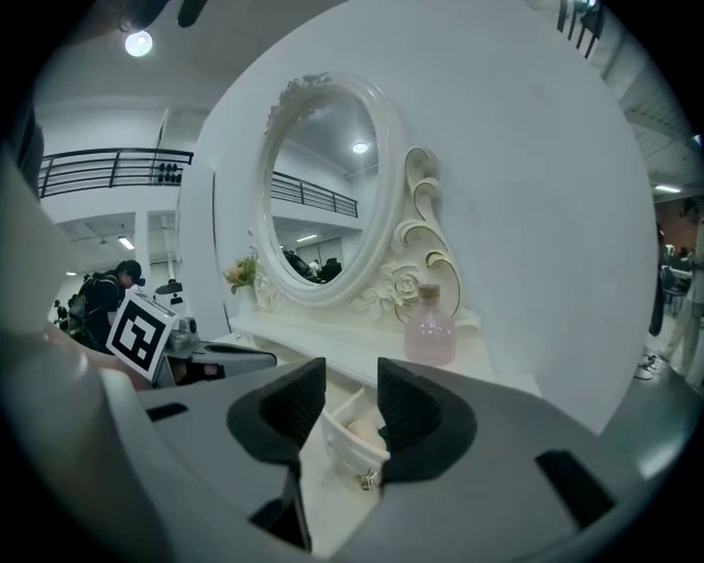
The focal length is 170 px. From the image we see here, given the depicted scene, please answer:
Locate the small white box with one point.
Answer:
(345, 449)

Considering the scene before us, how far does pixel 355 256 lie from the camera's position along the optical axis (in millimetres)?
317

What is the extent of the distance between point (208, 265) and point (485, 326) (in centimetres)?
146.5

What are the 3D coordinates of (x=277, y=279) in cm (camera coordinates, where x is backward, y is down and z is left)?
(-48.6, 0.1, 22.6)

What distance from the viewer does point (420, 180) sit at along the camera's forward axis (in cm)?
23.1

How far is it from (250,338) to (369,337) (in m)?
0.383

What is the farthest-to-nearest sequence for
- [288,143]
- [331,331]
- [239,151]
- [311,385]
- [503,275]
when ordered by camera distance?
[239,151]
[288,143]
[331,331]
[503,275]
[311,385]

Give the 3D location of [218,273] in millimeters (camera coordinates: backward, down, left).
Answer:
(-1021, -45, 965)

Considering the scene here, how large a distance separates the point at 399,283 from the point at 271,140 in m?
0.633

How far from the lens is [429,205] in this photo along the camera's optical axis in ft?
0.791

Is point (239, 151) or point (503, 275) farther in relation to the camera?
point (239, 151)

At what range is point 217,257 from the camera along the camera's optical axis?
101.1 cm

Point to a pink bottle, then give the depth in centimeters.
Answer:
(430, 329), 20.0 centimeters

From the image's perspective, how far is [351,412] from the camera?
18.3 centimetres

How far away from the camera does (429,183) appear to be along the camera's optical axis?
220mm

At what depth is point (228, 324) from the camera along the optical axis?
1061 millimetres

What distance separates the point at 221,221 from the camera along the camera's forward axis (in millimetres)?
881

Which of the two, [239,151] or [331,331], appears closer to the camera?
[331,331]

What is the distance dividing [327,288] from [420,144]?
0.353m
